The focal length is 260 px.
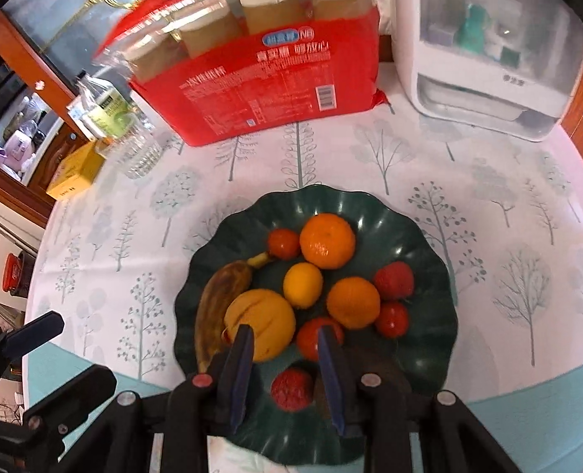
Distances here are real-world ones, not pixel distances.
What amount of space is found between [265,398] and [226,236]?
0.498ft

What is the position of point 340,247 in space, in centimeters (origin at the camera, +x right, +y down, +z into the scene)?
(3.8, 0.8, 19.6)

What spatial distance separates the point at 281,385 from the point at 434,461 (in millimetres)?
139

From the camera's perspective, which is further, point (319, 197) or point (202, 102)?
point (202, 102)

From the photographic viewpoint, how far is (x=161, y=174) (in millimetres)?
341

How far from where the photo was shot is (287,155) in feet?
0.972

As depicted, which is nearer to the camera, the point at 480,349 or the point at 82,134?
the point at 480,349

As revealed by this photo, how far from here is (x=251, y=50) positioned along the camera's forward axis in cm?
20.5

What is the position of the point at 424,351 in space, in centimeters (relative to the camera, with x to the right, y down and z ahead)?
(10.1, 8.4, 16.0)

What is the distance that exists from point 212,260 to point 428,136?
0.945 feet

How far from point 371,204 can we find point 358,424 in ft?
0.602

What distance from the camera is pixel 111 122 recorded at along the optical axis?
14.38 inches

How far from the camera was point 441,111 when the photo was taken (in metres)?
0.268

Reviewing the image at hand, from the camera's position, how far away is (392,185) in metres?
0.248

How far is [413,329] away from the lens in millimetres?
173

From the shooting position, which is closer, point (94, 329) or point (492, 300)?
point (492, 300)

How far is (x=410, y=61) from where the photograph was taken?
219 mm

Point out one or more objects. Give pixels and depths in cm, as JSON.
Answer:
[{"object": "small yellow fruit", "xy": [303, 283], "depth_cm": 19.1}]
